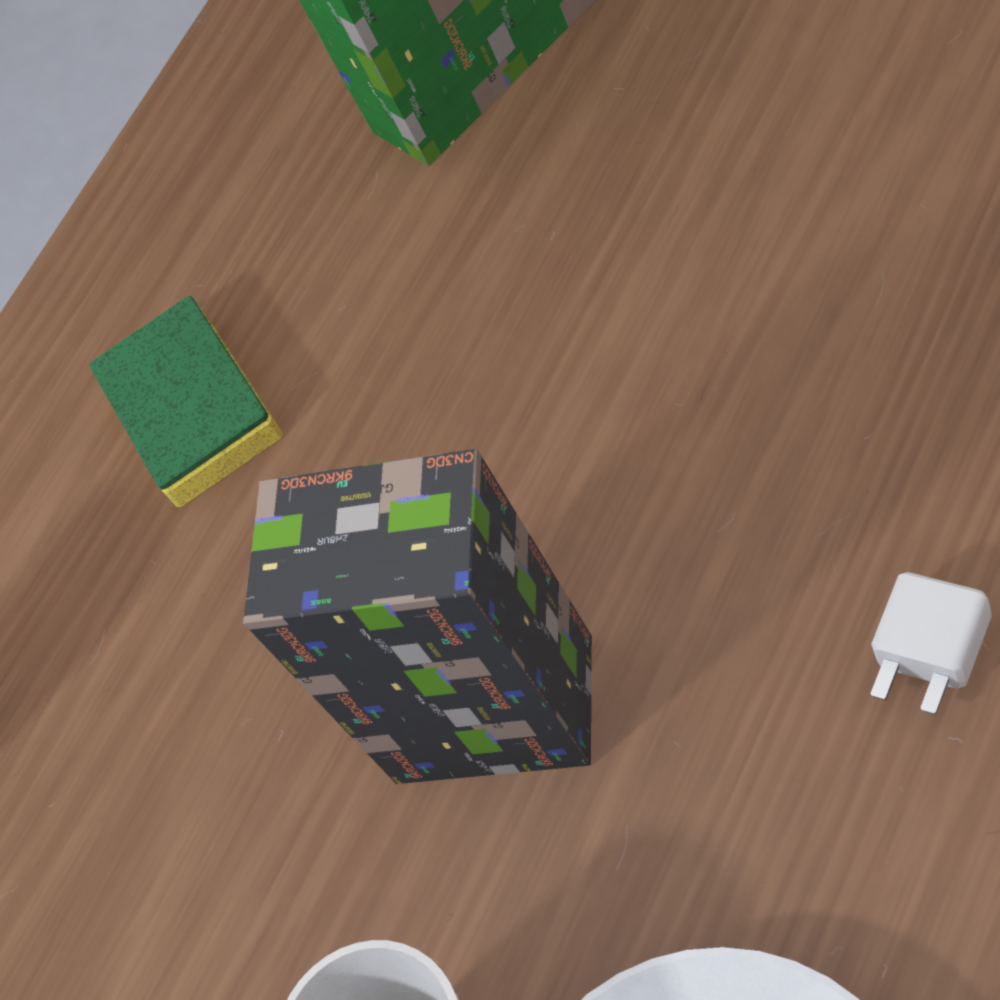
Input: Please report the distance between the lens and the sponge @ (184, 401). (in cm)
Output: 97.4
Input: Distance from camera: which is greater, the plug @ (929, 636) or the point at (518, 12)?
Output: point at (518, 12)
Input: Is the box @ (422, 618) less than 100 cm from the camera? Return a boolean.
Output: True
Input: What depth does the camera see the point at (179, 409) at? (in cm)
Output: 97.3
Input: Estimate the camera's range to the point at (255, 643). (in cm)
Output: 91.2
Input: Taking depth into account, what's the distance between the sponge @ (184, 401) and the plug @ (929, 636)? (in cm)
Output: 41.6
